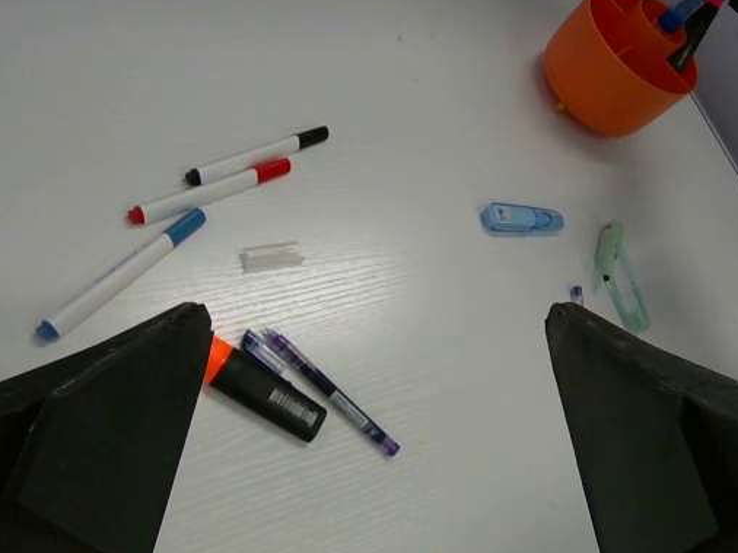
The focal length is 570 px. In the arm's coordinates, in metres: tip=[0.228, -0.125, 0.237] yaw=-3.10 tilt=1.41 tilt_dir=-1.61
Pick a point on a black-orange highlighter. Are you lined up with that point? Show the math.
Black-orange highlighter: at (264, 393)
Where the gripper would land if lowered straight down: (223, 454)
Gap right in the picture ≈ 0.017 m
Gap up in the picture ≈ 0.035 m
Picture right, in the arm's axes = (cos(yaw), sin(yaw)) = (cos(-3.10), sin(-3.10)) = (-0.999, -0.042)
Picture up, in the arm's axes = (-sin(yaw), cos(yaw)) = (0.042, -0.999)
Move = gap right × picture right + gap up × picture up = 0.017 × (-0.999, -0.042) + 0.035 × (0.042, -0.999) = (-0.016, -0.036) m
New position = tip + move = (0.228, -0.125) + (-0.016, -0.036) = (0.212, -0.161) m
Length of the move = √((-0.016)² + (-0.036)²) = 0.039 m
Lined up (within 0.02 m)? 0.039 ≥ 0.02, so no
